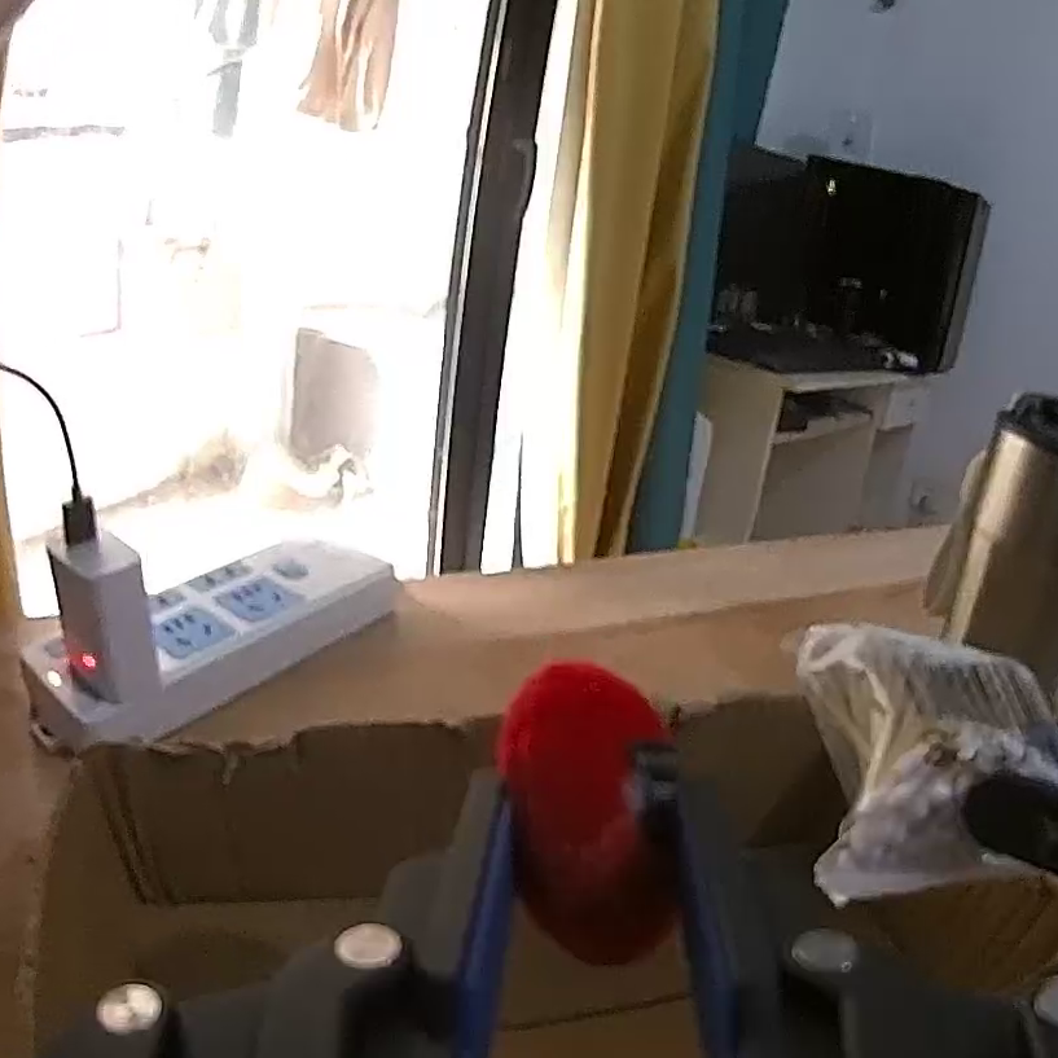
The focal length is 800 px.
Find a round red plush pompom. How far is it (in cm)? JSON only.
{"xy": [587, 817], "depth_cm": 11.0}
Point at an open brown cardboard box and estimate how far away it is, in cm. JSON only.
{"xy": [334, 800], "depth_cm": 21.9}
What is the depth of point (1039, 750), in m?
0.163
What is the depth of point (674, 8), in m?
0.750
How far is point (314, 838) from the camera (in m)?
0.222
